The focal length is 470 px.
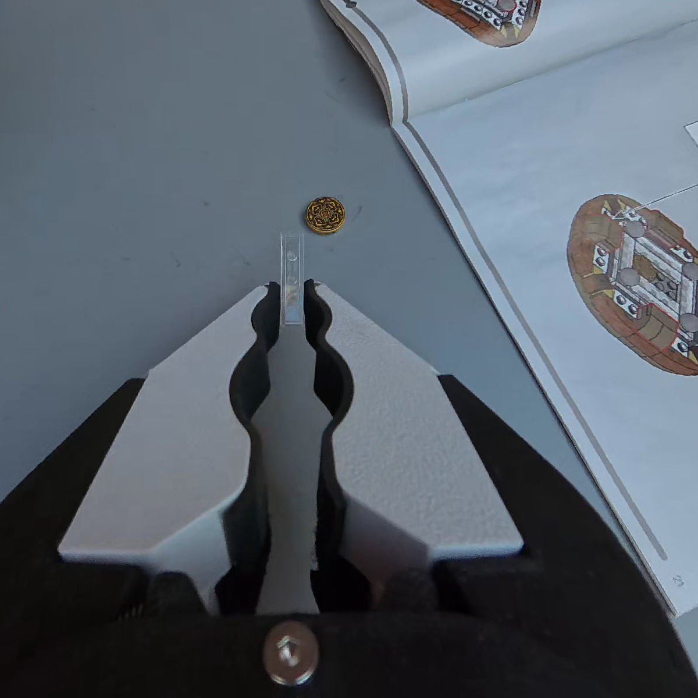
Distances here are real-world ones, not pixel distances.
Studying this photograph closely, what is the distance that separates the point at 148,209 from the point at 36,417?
90 mm

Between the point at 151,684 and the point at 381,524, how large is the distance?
34mm

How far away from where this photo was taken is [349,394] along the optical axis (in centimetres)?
9.3

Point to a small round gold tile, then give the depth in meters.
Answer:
(324, 216), 0.183 meters

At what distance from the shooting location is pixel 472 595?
0.205 ft

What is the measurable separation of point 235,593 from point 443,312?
11.9 centimetres

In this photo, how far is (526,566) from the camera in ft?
0.219

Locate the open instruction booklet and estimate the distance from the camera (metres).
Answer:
(587,131), 0.204 metres

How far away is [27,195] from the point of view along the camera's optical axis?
177mm

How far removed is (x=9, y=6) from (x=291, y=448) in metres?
0.249

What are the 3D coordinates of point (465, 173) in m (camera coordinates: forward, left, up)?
(0.194, -0.046, 0.071)

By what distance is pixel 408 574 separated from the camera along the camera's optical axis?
63 mm

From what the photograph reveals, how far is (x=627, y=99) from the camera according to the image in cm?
20.9

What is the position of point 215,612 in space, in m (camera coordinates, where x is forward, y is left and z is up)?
(0.145, 0.042, -0.081)

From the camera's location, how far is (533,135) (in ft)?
0.661

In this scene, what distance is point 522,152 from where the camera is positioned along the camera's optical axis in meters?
0.199

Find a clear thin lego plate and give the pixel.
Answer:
(293, 279)
